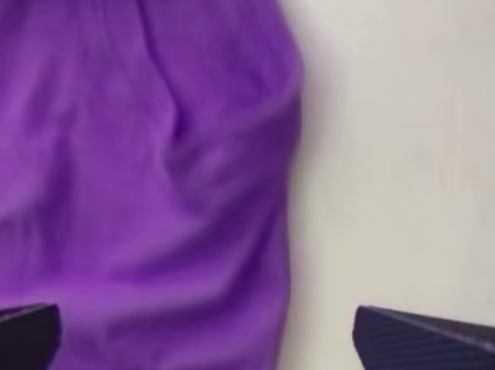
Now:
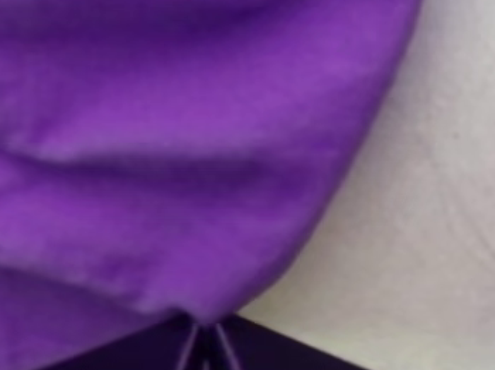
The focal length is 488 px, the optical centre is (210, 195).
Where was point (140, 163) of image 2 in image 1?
[201, 366]
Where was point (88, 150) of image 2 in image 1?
[178, 365]
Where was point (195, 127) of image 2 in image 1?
[220, 349]
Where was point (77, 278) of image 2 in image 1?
out of view
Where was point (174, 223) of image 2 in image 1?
out of view
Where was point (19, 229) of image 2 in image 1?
out of view
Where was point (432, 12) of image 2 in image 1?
[302, 282]
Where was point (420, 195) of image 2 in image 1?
[319, 352]
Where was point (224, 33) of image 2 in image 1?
[223, 311]
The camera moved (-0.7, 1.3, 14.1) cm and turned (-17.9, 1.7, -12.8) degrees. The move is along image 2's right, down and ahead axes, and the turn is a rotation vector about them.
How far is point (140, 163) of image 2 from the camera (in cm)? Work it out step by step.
In image 1: (201, 366)
Lens distortion: too large to triangulate
Depth ~ 9.5 cm
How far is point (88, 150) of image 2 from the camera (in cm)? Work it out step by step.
In image 1: (178, 365)
Lens distortion: too large to triangulate
Depth ~ 9.6 cm
